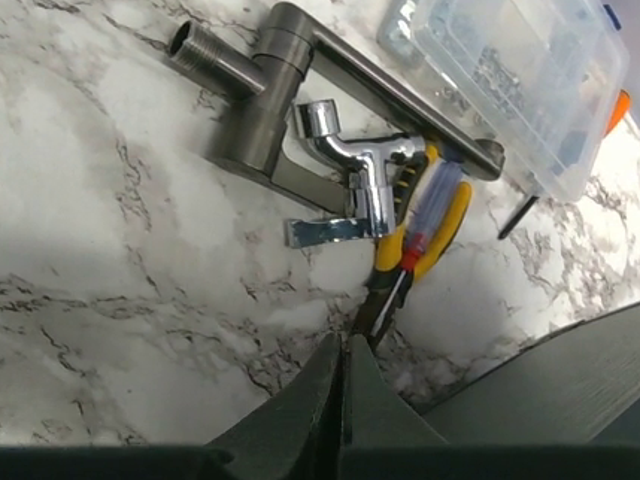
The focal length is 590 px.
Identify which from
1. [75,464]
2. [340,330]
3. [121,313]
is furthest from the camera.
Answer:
[340,330]

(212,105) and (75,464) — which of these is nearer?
(75,464)

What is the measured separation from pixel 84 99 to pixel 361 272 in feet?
0.60

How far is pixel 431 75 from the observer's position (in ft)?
1.20

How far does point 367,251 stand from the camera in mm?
365

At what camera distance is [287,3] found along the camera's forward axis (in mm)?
293

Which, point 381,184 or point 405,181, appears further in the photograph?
point 405,181

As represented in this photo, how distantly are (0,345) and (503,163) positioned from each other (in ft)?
1.03

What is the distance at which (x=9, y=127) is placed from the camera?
0.806 ft

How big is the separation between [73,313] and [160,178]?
2.86 inches

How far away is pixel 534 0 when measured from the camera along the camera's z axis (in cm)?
37.9

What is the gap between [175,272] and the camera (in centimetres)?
29.2

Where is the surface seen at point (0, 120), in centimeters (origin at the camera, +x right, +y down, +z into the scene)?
(-12.5, -4.7, 24.4)

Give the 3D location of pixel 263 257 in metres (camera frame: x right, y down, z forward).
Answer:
(-0.030, 0.010, 0.321)

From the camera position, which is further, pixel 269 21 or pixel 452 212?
pixel 452 212

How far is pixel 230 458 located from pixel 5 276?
214 millimetres

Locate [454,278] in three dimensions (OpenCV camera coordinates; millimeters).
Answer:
(98, 28, 418)

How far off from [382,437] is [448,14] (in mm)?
298

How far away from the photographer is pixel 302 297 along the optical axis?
339mm

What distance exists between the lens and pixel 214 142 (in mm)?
298

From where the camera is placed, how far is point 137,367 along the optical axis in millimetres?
286

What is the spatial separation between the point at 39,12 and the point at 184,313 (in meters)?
0.14

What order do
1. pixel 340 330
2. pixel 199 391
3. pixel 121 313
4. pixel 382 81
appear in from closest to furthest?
pixel 121 313 → pixel 199 391 → pixel 382 81 → pixel 340 330
